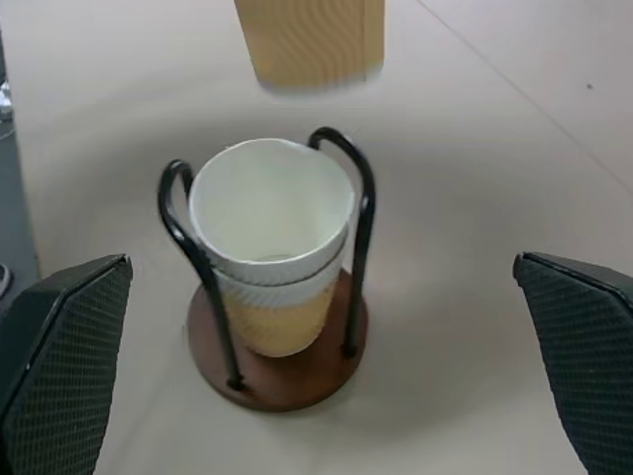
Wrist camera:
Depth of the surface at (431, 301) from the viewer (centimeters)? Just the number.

33.5

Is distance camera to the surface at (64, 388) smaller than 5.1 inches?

yes

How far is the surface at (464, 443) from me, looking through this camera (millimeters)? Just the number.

287

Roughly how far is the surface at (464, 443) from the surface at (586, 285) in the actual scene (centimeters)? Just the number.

22.6

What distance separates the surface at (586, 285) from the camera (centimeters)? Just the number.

8.6

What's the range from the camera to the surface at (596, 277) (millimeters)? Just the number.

86

